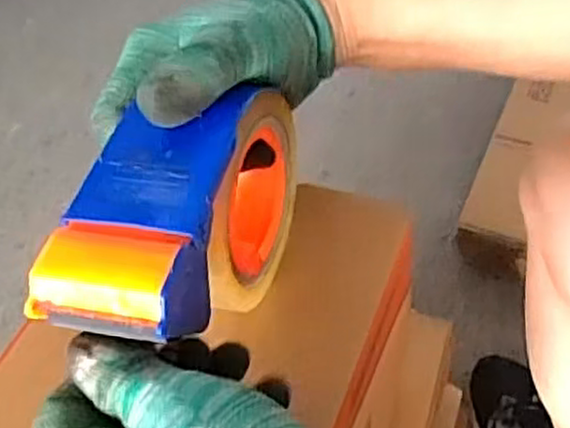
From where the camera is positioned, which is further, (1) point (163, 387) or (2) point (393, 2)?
(2) point (393, 2)

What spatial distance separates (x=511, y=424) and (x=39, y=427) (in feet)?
1.983

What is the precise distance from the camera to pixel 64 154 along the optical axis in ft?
3.716

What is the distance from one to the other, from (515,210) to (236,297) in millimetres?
617

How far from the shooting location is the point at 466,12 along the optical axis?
14.88 inches

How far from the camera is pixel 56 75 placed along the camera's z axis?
1323mm

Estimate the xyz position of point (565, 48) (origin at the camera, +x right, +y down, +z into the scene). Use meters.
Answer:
(0.154, -0.091, 0.380)

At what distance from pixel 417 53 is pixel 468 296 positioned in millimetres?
564

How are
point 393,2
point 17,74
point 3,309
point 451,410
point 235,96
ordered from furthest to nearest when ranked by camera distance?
point 17,74 > point 3,309 > point 451,410 > point 393,2 > point 235,96

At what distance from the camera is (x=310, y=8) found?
1.210 feet

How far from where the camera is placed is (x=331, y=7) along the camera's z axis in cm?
37.9

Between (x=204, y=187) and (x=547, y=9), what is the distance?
213 millimetres

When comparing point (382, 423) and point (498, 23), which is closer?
point (498, 23)

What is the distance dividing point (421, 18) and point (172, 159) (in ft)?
0.545

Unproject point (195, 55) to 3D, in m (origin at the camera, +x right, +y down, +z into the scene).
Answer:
(-0.038, -0.068, 0.309)

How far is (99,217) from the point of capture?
0.953ft

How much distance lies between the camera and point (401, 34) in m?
0.385

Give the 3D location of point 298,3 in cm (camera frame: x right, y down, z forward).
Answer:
(0.7, -10.8, 36.5)

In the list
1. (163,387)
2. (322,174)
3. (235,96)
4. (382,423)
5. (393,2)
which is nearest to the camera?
(163,387)

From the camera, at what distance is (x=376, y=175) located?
45.32 inches

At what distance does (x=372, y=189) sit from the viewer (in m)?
1.155

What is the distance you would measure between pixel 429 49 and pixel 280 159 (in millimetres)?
105
